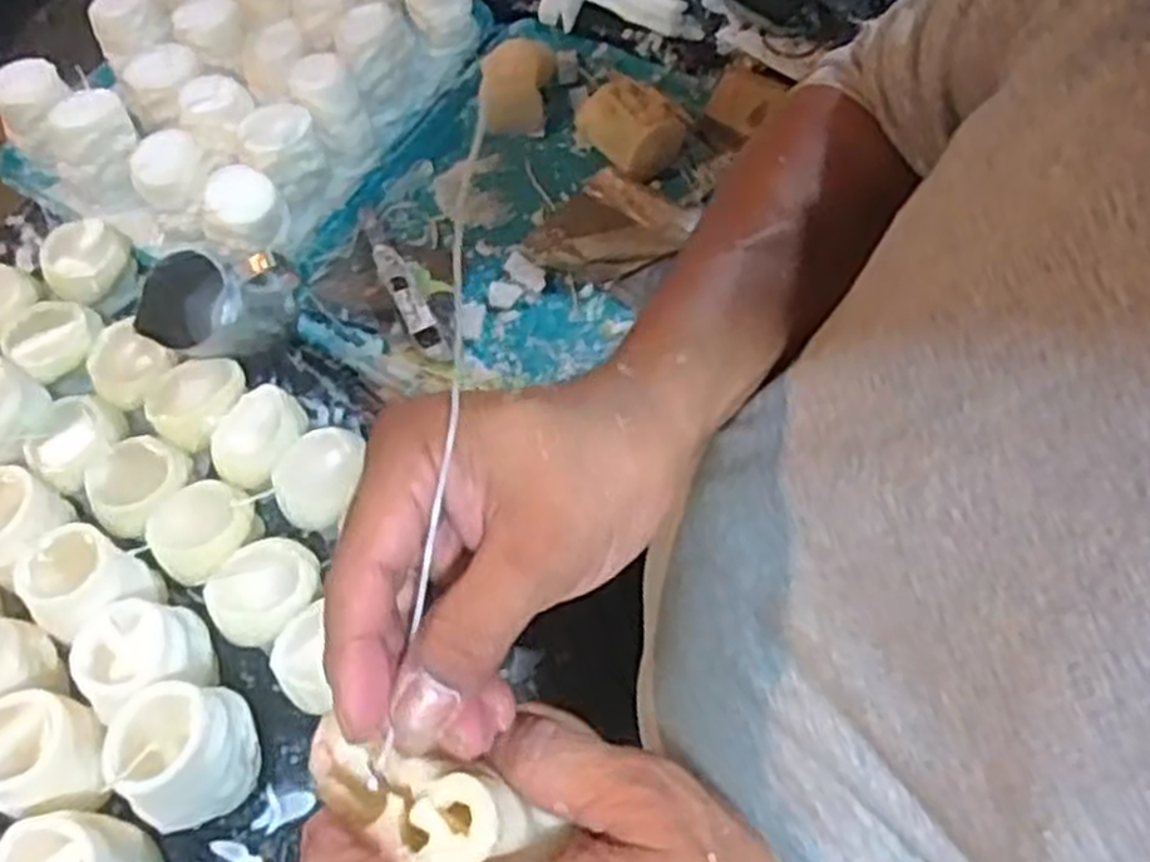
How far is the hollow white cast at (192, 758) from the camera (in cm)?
61.7
